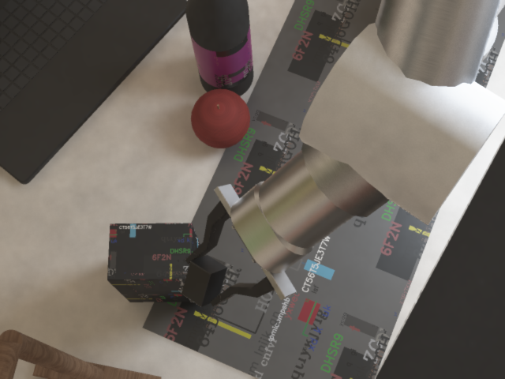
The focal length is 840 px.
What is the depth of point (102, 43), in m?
1.201
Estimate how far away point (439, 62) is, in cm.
60.1
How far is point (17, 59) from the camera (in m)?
1.197
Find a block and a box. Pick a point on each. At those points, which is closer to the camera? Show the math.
Block: pixel (203, 280), depth ≈ 77.6 cm
Box: pixel (150, 260), depth ≈ 96.1 cm
Comparison: 77.6 < 96.1
Closer to the camera: block
